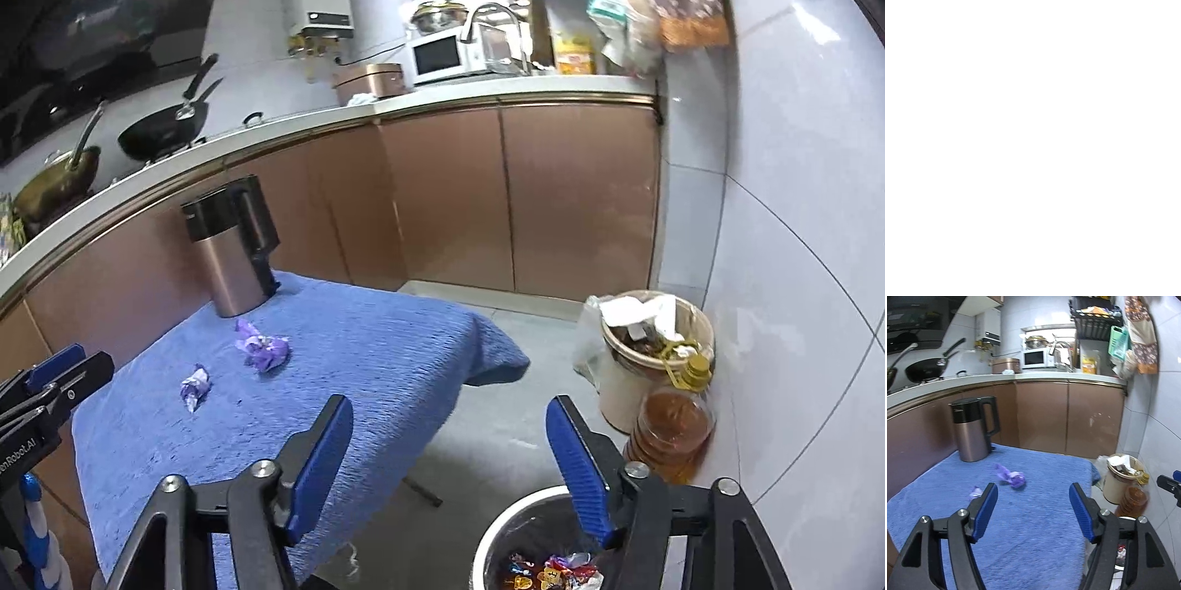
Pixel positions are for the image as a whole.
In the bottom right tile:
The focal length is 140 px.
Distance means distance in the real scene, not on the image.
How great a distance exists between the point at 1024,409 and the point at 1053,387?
1.013 ft

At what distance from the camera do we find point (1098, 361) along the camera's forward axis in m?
1.137

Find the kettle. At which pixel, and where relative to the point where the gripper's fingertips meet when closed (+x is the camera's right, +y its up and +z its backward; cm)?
(972,436), offset (-22.4, 6.6, -34.6)

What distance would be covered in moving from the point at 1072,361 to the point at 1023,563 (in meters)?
1.548

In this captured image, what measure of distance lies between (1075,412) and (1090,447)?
315mm

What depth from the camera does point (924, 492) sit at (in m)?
0.329

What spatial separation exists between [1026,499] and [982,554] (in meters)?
0.178

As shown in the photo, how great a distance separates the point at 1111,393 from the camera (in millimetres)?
857

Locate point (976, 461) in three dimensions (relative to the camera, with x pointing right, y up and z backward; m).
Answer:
(-0.219, -0.071, -0.499)

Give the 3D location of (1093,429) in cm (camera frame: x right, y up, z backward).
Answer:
(47.3, 10.9, -102.3)

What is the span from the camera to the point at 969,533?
0.184 ft

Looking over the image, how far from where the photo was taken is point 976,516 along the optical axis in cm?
6.8

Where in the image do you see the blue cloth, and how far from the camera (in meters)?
(1035, 522), 0.267 meters

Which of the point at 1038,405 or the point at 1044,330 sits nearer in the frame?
the point at 1038,405

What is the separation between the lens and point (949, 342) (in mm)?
847

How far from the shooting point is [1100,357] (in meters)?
1.130

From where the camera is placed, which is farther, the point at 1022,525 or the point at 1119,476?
the point at 1119,476

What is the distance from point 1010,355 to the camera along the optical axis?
1463 millimetres

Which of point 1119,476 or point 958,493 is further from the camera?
point 1119,476
